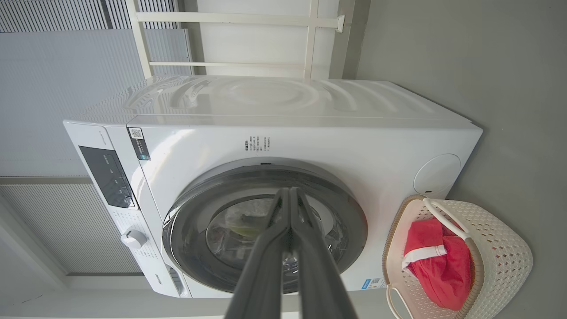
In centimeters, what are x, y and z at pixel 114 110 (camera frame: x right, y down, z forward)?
(-34.7, -10.0, 43.0)

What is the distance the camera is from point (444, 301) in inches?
16.13

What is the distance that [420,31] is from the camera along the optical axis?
1.991 ft

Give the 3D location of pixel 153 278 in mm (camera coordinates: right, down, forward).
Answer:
(-413, 377, 669)

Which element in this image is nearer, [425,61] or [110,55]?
[425,61]

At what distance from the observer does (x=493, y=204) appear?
399mm

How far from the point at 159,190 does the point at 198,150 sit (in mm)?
145

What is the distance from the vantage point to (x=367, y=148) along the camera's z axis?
1.355 ft

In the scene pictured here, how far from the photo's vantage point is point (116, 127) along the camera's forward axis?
381mm

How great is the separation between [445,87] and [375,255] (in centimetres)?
47.3

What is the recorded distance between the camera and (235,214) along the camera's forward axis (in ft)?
1.64

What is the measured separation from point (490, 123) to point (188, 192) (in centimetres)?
60.2

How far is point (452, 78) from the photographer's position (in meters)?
0.50

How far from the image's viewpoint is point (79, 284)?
1.64m

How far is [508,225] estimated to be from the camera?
1.208 feet

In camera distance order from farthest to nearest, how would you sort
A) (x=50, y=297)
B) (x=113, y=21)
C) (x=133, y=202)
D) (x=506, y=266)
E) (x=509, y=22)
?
(x=50, y=297), (x=113, y=21), (x=133, y=202), (x=509, y=22), (x=506, y=266)

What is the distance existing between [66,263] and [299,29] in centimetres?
239.3

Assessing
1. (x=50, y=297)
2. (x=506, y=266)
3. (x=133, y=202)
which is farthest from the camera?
(x=50, y=297)

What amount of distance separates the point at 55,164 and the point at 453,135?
1.88 meters

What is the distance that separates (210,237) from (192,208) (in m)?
0.13

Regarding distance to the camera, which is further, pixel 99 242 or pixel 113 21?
pixel 99 242

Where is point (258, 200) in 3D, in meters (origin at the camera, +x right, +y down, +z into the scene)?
(-0.057, 0.089, 0.468)

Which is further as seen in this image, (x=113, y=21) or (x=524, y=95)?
(x=113, y=21)
